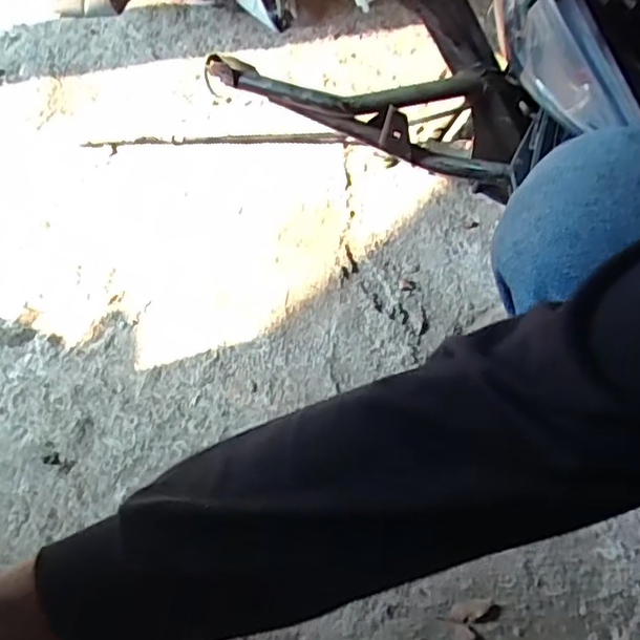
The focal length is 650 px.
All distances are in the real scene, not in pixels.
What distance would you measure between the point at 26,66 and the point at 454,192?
638 mm

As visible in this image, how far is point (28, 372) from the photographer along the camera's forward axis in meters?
0.663

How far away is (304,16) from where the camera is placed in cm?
90.8

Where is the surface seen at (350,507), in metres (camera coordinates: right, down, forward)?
(0.012, 0.072, 0.250)

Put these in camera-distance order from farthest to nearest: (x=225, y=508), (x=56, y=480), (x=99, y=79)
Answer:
(x=99, y=79) → (x=56, y=480) → (x=225, y=508)

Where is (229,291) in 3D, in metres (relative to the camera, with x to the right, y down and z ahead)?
(-0.099, -0.032, 0.711)

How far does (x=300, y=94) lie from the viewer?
598mm

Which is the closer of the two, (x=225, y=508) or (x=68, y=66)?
(x=225, y=508)

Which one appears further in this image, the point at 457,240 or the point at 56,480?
the point at 457,240

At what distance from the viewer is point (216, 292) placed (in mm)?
711

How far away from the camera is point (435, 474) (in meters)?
0.243

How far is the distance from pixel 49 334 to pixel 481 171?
468 millimetres

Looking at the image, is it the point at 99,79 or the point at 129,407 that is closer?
the point at 129,407

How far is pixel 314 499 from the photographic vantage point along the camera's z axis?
0.824 feet

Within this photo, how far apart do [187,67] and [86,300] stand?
377 mm

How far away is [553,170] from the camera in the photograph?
0.318m

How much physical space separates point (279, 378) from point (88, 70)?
57.2 cm

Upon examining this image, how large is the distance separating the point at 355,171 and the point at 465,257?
0.175 m

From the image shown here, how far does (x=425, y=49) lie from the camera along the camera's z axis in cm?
84.8

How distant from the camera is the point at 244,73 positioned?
62.1cm

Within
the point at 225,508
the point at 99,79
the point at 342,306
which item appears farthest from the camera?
the point at 99,79

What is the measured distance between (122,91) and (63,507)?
561 mm

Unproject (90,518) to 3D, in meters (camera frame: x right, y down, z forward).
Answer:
(-0.203, 0.176, 0.576)
